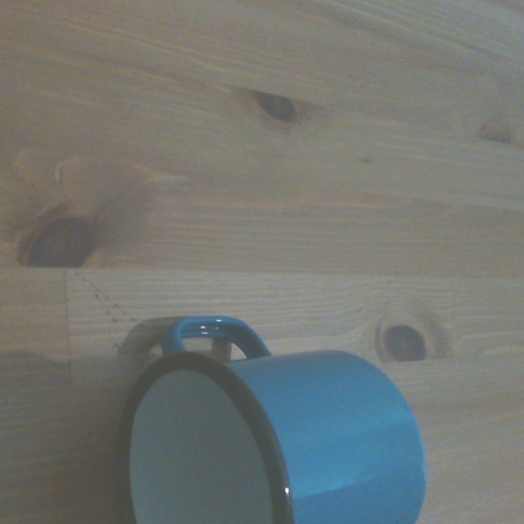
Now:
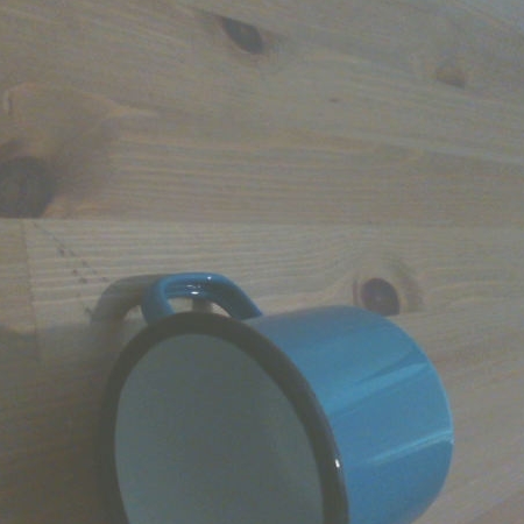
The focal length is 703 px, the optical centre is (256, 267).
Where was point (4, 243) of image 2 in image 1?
[47, 289]
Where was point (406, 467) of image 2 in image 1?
[366, 498]
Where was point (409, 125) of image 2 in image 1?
[445, 180]
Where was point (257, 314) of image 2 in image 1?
[266, 355]
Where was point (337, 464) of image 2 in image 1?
[286, 491]
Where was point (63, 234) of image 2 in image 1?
[99, 281]
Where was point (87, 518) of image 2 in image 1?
[104, 523]
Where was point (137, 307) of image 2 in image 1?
[159, 344]
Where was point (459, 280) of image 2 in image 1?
[494, 329]
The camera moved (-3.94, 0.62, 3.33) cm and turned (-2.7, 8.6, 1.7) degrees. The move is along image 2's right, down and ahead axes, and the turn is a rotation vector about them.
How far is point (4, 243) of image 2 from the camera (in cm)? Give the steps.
In image 1: (47, 289)
Lens distortion: small
Corrected for the turn = (47, 289) rotated by (2.7, -8.6, -1.7) degrees = (-74, 264)
Parallax in x = -74 - 4 = -78 px
Pixels from centre = -74 - 256 = -330 px
Depth = (focal length * move right - pixels from centre * move ahead) / parallax = (703 * (-3.94) - (-330) * 3.33) / (-78) = (-2769.82 - (-1098.9)) / (-78) = -1670.92 / (-78) = 21.4 cm
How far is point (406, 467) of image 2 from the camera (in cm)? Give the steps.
In image 1: (366, 498)
Lens distortion: small
Corrected for the turn = (366, 498) rotated by (2.7, -8.6, -1.7) degrees = (265, 457)
Parallax in x = 265 - 406 = -141 px
Pixels from centre = 265 - 256 = 9 px
Depth = (focal length * move right - pixels from centre * move ahead) / parallax = (703 * (-3.94) - 9 * 3.33) / (-141) = (-2769.82 - 29.97) / (-141) = -2799.79 / (-141) = 19.9 cm
